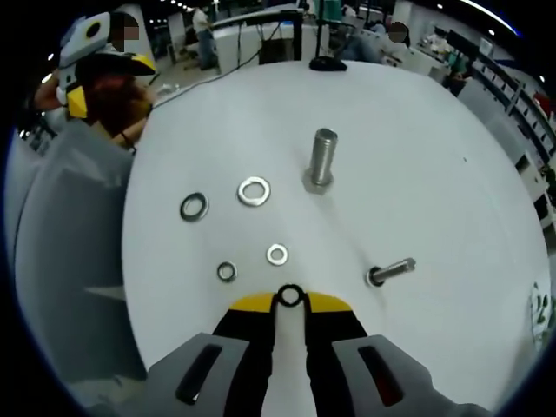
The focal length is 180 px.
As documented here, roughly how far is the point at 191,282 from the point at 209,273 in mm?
21

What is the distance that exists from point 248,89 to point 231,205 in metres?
0.28

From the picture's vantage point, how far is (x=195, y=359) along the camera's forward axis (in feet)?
0.14

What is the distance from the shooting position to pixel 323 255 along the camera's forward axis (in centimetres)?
15.6

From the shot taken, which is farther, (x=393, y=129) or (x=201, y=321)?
(x=393, y=129)

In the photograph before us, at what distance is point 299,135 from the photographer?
0.754ft

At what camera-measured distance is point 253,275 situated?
0.15 meters

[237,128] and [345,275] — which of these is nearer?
[345,275]

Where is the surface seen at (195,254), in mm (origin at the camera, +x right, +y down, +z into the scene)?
(-85, 40, 159)

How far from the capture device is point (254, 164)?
20.7 cm

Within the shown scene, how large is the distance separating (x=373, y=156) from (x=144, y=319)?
0.33m

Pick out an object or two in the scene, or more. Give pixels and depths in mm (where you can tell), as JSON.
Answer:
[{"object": "small washer", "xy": [290, 296]}, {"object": "small bolt", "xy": [391, 270], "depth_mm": 111}, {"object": "large bolt", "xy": [321, 161], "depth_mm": 153}]

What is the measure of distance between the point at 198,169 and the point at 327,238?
6.68 inches

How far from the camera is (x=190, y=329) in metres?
0.12

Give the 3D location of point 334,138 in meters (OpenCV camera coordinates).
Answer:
(0.039, -0.058, 0.133)

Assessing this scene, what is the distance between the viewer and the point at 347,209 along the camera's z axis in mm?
177

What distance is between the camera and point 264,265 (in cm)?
15.4
